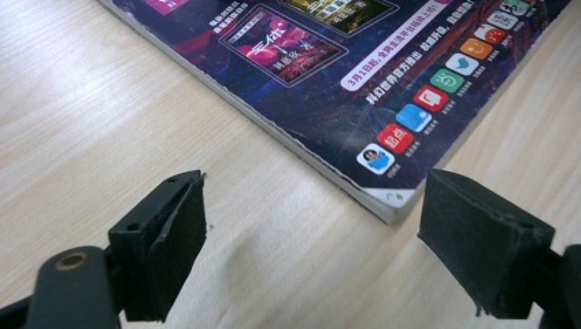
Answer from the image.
Relative to pixel (289, 202), how far back does pixel (352, 44) sit? A rough figure will do.
=> 3 cm
Relative to pixel (403, 300), how far back does pixel (566, 106) sit? A rough figure will do.
=> 4 cm
Tell me the distance between the camera and pixel (263, 40). A rough figure will do.
=> 17 cm
Say the depth of pixel (474, 47). A rough figure will do.
=> 15 cm
